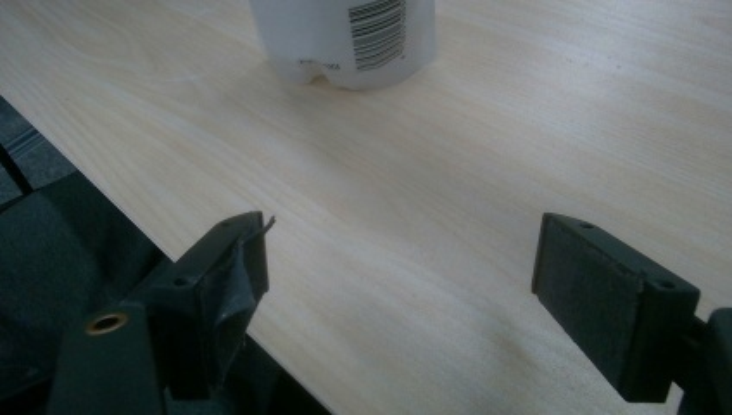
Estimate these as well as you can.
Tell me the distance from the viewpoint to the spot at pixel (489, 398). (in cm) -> 11.0
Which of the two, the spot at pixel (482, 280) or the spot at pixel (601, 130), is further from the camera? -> spot at pixel (601, 130)
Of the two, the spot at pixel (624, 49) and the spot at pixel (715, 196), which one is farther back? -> spot at pixel (624, 49)
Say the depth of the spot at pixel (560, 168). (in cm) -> 15.2
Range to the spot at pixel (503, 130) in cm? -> 16.6
